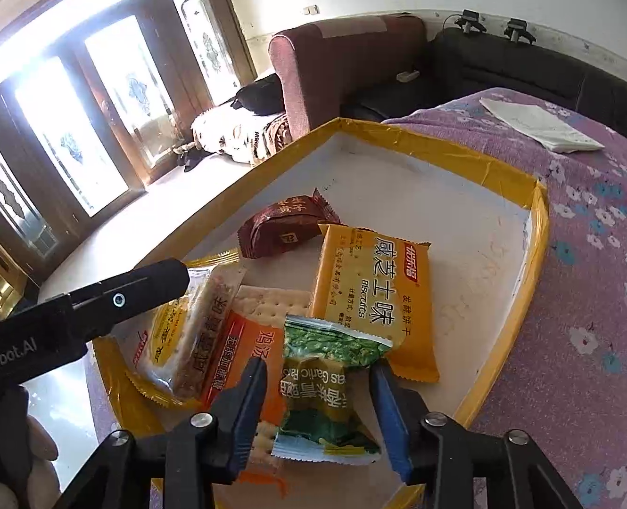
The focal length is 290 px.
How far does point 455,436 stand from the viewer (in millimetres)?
61

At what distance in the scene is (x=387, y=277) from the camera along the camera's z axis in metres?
0.164

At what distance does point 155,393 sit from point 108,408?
7.4cm

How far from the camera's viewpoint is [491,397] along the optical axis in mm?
127

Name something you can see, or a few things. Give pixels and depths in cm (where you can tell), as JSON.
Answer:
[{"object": "yellow biscuit packet", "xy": [374, 295], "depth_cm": 15.4}, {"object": "purple flowered cloth", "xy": [600, 343]}, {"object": "yellow salted-egg cracker packet", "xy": [177, 328], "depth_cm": 15.4}, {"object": "green pea packet", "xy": [327, 390], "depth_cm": 10.4}]

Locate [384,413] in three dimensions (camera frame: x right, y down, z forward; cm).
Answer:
(2.4, 5.3, 8.5)

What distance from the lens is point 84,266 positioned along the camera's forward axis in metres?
1.894

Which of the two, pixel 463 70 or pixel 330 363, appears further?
pixel 463 70

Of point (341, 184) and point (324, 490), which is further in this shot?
point (341, 184)

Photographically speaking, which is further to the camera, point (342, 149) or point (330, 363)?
point (342, 149)

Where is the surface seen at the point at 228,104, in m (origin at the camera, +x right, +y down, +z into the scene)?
(-0.650, -1.178, 1.970)

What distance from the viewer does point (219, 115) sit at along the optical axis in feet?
6.483

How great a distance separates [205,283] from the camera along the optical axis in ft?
0.533

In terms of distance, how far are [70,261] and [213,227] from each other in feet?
9.507

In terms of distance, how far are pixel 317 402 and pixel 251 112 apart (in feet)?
6.687

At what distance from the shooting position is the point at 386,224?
0.230m

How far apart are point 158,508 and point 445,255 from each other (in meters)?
0.262

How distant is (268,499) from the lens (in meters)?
0.109
